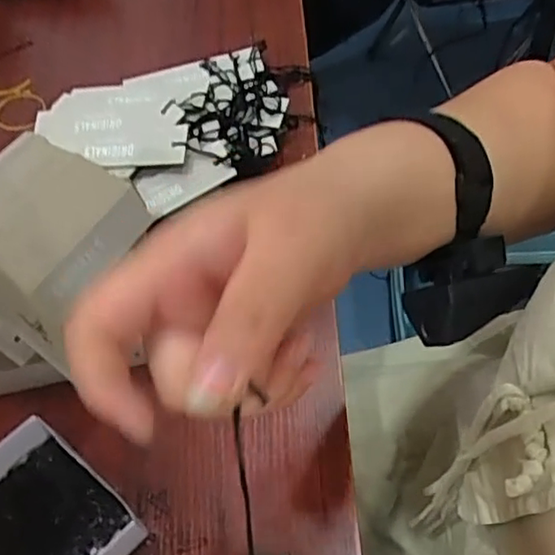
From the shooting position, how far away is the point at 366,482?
524 mm

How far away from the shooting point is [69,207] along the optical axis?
40.6 centimetres

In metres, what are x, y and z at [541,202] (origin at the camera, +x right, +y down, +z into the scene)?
(0.148, -0.040, 0.332)

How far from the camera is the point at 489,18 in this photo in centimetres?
131.2

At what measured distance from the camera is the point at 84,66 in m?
0.728

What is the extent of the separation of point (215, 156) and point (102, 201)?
118 millimetres

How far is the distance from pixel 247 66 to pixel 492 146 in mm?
321

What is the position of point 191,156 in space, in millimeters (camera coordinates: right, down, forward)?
(-65, -92, 495)

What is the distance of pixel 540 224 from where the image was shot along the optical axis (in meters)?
0.345

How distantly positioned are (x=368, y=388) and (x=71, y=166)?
317 millimetres

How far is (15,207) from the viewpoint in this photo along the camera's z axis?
0.411 metres

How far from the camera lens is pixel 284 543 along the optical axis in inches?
13.93

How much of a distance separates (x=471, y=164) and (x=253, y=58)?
13.84 inches

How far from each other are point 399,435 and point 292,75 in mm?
348

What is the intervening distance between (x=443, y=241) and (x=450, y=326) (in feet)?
0.135

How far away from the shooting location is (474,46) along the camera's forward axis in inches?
55.01

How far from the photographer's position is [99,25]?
0.747 meters

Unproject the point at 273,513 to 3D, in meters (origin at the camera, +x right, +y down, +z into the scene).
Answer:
(-0.001, 0.147, 0.363)
